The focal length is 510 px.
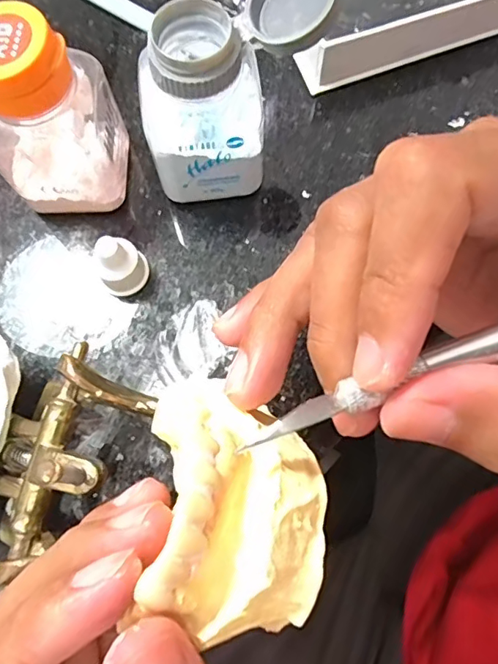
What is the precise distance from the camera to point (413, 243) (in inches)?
3.84

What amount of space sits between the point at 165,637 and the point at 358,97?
212 millimetres

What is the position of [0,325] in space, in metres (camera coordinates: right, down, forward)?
(-0.097, -0.003, 0.198)

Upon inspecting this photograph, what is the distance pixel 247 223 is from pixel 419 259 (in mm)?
119

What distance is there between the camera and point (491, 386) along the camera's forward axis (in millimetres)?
106

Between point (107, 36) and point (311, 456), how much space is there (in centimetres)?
21.5

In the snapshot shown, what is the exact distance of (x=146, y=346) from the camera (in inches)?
7.74

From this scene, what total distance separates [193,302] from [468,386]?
4.65 inches

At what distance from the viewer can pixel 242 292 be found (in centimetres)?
20.2

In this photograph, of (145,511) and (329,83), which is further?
(329,83)

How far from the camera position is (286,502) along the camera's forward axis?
11.1 cm

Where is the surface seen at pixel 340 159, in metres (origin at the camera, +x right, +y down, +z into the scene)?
(0.039, -0.074, 0.215)

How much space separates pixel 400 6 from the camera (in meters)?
0.205

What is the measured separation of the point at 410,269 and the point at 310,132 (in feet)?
0.463

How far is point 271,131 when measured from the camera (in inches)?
8.60

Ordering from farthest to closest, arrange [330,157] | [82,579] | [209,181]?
[330,157]
[209,181]
[82,579]

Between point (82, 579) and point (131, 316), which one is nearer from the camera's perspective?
point (82, 579)

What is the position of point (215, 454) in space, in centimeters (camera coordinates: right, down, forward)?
(-0.7, 2.6, 11.1)

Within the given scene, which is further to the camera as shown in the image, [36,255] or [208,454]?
[36,255]

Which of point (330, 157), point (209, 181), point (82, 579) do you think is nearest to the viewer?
point (82, 579)

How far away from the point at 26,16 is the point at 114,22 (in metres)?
0.102

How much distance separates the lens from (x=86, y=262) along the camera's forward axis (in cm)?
20.6

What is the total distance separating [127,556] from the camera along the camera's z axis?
4.15 inches
